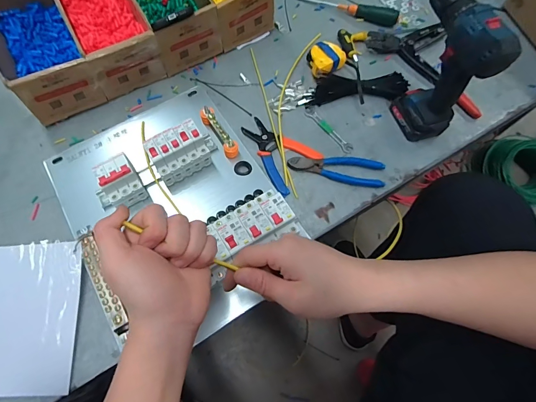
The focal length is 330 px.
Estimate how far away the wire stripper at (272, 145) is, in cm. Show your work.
Edge pixels: (241, 129), (323, 157)
Physical size across the view ≈ 15.6 cm
Size in pixels = √((323 - 241)² + (157 - 129)²) = 87 px
Depth = focal length · physical size / size in pixels = 330 · 15.6 / 87 = 59.2 cm
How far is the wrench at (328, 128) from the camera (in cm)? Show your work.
Edge pixels: (306, 108), (351, 152)
Physical size across the view ≈ 11.7 cm
Size in pixels = √((351 - 306)² + (152 - 108)²) = 63 px
Depth = focal length · physical size / size in pixels = 330 · 11.7 / 63 = 61.3 cm
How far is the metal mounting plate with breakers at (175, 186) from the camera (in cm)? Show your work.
Edge pixels: (129, 119), (229, 322)
Physical size across the view ≈ 36.5 cm
Size in pixels = √((229 - 129)² + (322 - 119)²) = 226 px
Depth = focal length · physical size / size in pixels = 330 · 36.5 / 226 = 53.3 cm
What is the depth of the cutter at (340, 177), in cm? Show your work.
Edge pixels: (288, 167), (381, 180)
Physical size across the view ≈ 16.3 cm
Size in pixels = √((381 - 288)² + (180 - 167)²) = 94 px
Depth = focal length · physical size / size in pixels = 330 · 16.3 / 94 = 57.2 cm
